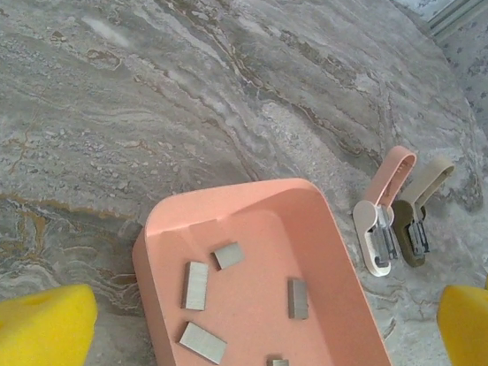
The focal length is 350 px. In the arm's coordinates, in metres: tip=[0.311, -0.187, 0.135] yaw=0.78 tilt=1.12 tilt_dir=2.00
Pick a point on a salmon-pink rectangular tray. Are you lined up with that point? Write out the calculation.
Salmon-pink rectangular tray: pixel (248, 227)
Going straight down, the gripper lands at: (157, 337)
Error right in the picture: about 0.065 m
Error up in the picture: about 0.080 m
Picture right, in the arm's axes = (cos(yaw), sin(yaw)) = (cos(0.78), sin(0.78)) = (0.711, 0.703)
Picture up, in the arm's axes = (-sin(yaw), cos(yaw)) = (-0.703, 0.711)
Move = error right * picture right + error up * picture up = 0.065 * (0.711, 0.703) + 0.080 * (-0.703, 0.711) = (-0.010, 0.103) m
Target = tip + move = (0.311, -0.187) + (-0.010, 0.103) = (0.301, -0.084) m
Length of the move = sqrt((-0.010)^2 + 0.103^2) = 0.103 m
Lined up (within 0.02 m)? 0.103 >= 0.02, so no
